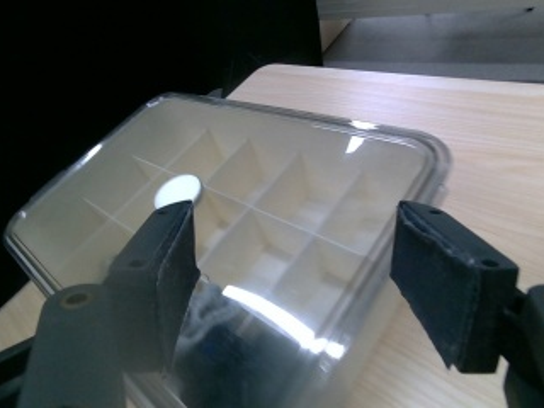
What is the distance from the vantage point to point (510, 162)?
29.2cm

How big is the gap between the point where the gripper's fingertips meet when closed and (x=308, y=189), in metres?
0.206

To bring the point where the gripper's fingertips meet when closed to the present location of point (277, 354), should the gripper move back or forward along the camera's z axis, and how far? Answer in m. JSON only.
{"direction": "forward", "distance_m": 0.062}

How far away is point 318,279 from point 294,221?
2.43 inches

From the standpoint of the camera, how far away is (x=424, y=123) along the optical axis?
0.350m

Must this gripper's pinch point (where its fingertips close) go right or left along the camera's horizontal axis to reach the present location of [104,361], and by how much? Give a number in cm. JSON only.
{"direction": "left", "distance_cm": 2.9}

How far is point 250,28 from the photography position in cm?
122.4

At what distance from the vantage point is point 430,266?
0.269 ft

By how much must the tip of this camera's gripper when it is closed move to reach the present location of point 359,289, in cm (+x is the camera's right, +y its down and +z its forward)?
(3.5, 3.4, 5.9)

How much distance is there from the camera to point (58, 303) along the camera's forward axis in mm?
64

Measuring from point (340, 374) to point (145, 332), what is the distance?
0.140 metres

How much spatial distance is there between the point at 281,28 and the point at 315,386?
47.72 inches

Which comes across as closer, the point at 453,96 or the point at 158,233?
the point at 158,233

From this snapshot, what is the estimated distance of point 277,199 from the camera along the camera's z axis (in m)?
0.294

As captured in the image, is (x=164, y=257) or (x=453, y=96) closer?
(x=164, y=257)

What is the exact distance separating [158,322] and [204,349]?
12.3cm

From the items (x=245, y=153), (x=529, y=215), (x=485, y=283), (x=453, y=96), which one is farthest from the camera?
(x=453, y=96)

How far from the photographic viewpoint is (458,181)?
0.967ft

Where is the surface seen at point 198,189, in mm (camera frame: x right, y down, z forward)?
(-50, -10, 247)

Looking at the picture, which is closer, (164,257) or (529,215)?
(164,257)

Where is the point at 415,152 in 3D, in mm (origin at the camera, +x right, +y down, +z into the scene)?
(85, -31, 222)

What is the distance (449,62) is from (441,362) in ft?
5.113

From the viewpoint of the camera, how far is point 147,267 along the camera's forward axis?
2.74 inches

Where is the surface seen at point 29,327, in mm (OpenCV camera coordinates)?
(-219, 111, 325)

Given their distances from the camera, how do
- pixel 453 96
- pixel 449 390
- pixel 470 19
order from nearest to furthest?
1. pixel 449 390
2. pixel 453 96
3. pixel 470 19

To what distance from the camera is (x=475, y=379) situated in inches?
7.94

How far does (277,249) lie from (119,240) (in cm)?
13.7
